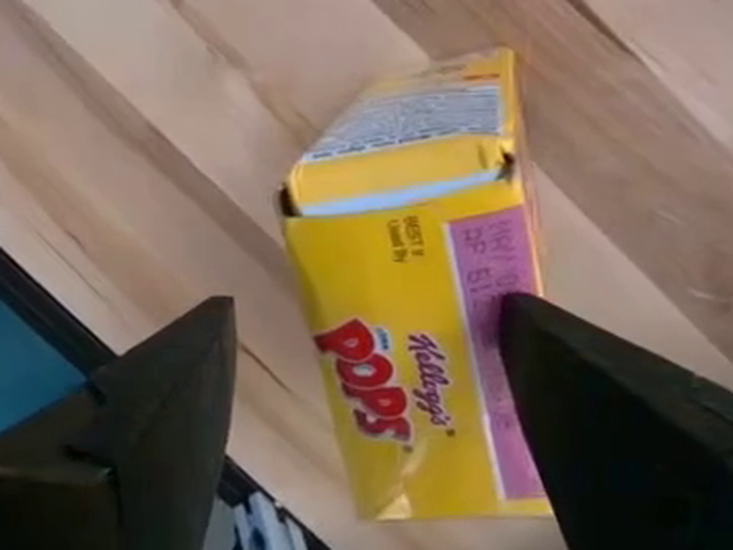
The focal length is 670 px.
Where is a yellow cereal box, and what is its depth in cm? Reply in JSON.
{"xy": [410, 207], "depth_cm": 10.4}
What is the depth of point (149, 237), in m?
0.268
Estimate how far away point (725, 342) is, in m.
0.227
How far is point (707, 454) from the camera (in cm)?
5.9
